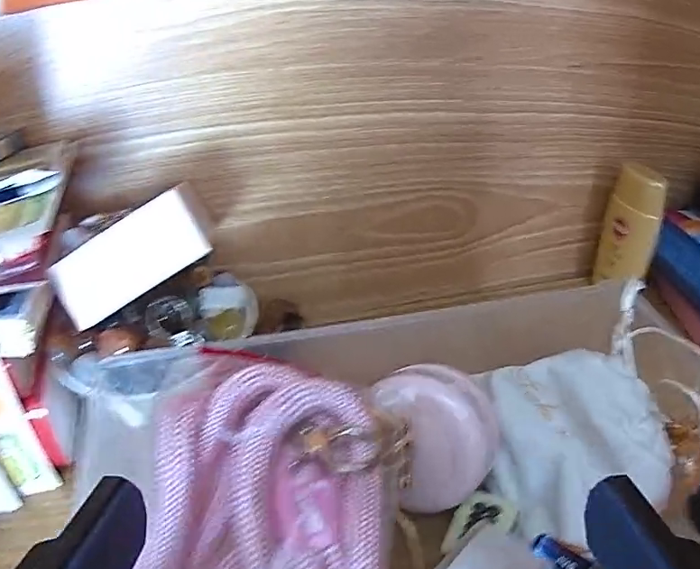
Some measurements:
i need the depth for the surface at (204,91)
[inches] Roughly is fine. Reply in plain English. Answer: About 11 in.
Determine the distance from the surface at (155,490) to the surface at (693,218). [inches] Roughly is fine. Reply in plain English. Answer: Just about 15 in.
Looking at this photo, what's the depth of the surface at (507,245) in inches? Roughly is fine. Reply in plain English. Answer: Its depth is about 15 in.
Can you tell how far the surface at (155,490) is from the camera in inches? Roughly is fine. Reply in plain English. Answer: I'd estimate 6 in.
need distance the surface at (306,385) to the surface at (507,245)
[inches] Roughly is fine. Reply in plain English. Answer: It's about 10 in.
